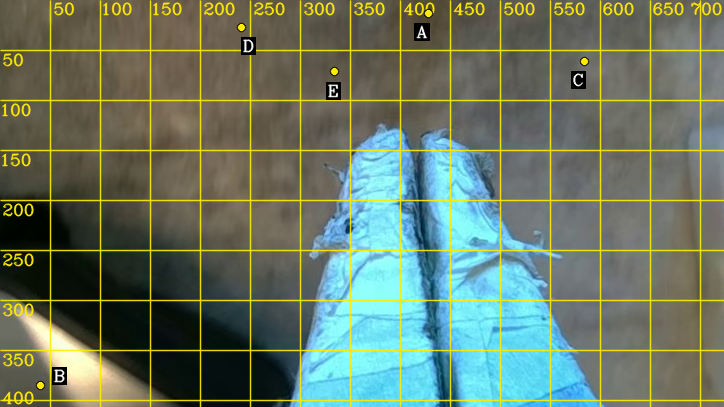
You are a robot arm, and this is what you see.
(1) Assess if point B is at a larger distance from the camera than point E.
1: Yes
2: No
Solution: 2
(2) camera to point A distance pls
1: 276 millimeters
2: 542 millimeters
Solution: 2
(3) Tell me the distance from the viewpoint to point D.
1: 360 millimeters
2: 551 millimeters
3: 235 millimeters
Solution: 2
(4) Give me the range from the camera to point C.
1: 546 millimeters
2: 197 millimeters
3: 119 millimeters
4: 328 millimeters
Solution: 1
